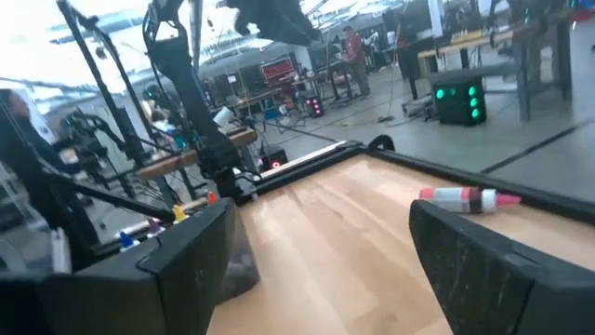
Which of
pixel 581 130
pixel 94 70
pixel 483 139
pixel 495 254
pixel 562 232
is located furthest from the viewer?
pixel 483 139

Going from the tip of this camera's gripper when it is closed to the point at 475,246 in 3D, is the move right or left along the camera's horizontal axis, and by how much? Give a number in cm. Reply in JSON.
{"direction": "right", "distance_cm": 3.4}

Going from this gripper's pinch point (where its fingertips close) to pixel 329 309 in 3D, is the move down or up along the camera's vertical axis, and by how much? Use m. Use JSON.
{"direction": "down", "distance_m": 0.144}

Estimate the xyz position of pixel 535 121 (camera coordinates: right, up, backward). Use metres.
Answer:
(2.105, 0.400, -2.625)

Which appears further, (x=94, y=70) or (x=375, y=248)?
(x=94, y=70)

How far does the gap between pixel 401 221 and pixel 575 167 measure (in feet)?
6.802

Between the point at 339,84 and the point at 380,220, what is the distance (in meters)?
4.561

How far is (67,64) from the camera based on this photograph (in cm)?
351.3

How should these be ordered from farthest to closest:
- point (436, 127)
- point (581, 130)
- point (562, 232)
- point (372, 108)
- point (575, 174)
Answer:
point (372, 108)
point (436, 127)
point (581, 130)
point (575, 174)
point (562, 232)

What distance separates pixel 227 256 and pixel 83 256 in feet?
2.556

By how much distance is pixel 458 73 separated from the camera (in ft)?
10.327

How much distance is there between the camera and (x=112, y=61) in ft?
9.164

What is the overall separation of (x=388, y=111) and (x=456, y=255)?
439.9 cm

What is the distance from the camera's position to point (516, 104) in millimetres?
3151

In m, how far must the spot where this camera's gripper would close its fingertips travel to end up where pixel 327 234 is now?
0.398

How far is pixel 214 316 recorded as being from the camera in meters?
0.392

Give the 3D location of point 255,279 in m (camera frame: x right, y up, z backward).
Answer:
(-0.060, -0.161, -0.429)

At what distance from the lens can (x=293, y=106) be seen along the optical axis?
187.62 inches

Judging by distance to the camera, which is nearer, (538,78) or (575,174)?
(575,174)

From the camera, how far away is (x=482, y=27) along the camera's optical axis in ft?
9.573

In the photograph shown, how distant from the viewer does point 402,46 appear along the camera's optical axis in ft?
11.901

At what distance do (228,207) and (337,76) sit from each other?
16.126 ft

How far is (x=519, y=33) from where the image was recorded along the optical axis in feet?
8.318

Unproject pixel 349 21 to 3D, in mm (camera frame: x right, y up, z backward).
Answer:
(787, 2181, -4504)

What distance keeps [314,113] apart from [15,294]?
16.148 feet

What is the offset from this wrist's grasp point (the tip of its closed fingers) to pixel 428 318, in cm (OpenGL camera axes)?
(11.7, -12.9, -18.0)

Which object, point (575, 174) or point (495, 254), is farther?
point (575, 174)
